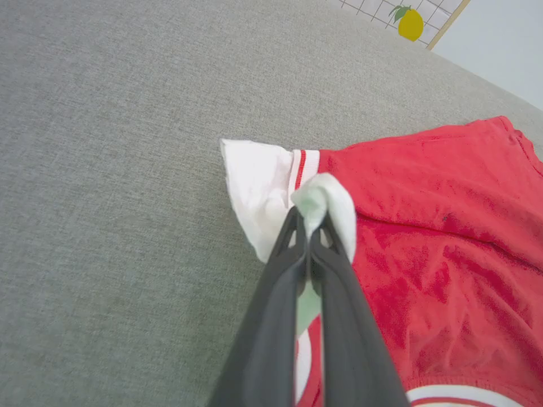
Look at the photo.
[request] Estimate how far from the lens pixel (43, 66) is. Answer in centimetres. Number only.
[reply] 18
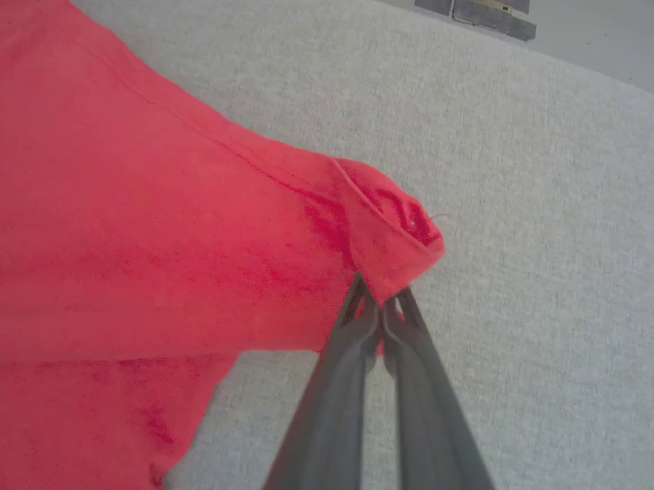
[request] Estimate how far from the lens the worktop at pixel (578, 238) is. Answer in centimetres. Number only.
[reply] 19
